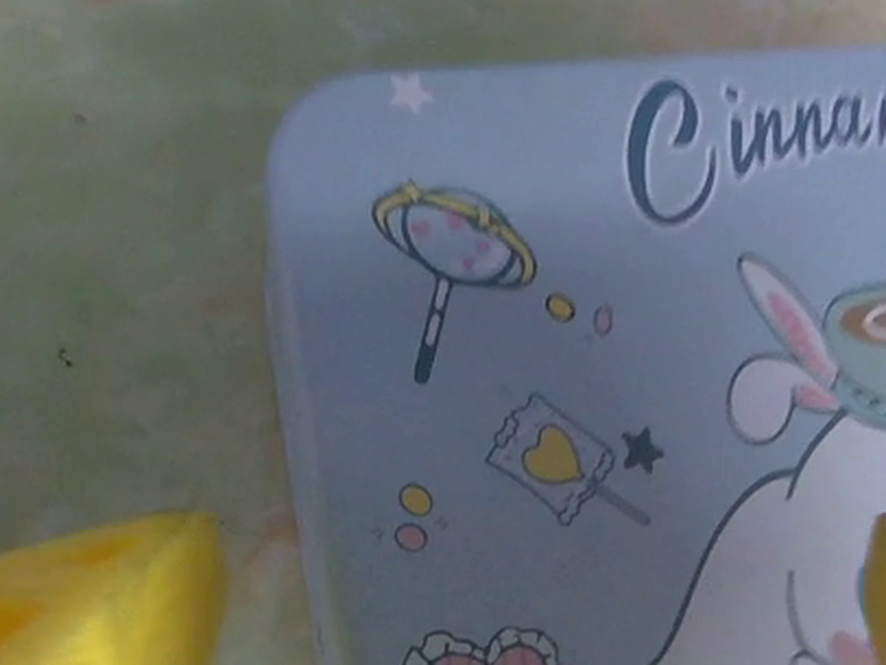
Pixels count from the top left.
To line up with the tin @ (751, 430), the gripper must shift right.
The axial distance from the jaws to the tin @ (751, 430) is 2.3 centimetres.
